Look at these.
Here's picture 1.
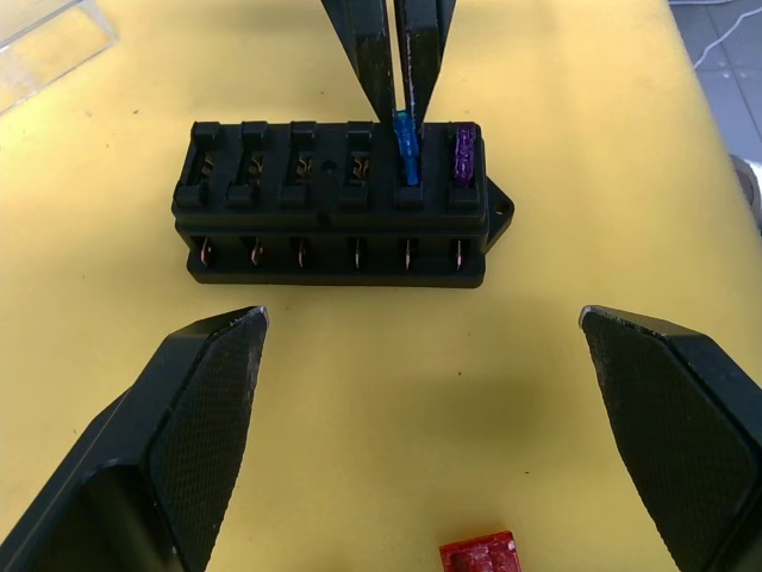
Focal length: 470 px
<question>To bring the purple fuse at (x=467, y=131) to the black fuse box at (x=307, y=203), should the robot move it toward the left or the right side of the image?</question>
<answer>left</answer>
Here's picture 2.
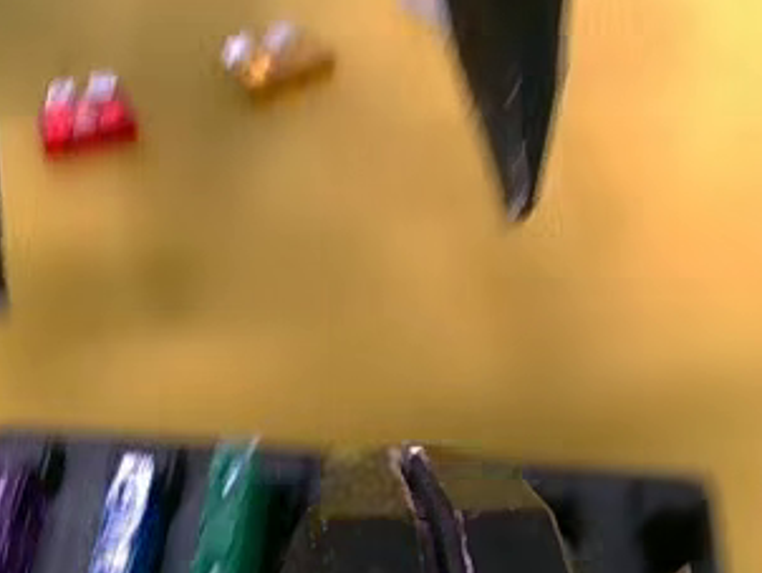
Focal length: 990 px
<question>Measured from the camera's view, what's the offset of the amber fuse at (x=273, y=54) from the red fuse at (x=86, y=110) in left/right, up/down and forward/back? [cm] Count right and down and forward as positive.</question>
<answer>[+3.7, -1.4, +1.0]</answer>
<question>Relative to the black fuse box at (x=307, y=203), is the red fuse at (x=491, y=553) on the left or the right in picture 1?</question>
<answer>right</answer>
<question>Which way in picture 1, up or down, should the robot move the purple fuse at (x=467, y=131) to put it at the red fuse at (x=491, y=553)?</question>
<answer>down</answer>
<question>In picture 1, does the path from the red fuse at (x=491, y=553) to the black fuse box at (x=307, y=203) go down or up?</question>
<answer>up</answer>
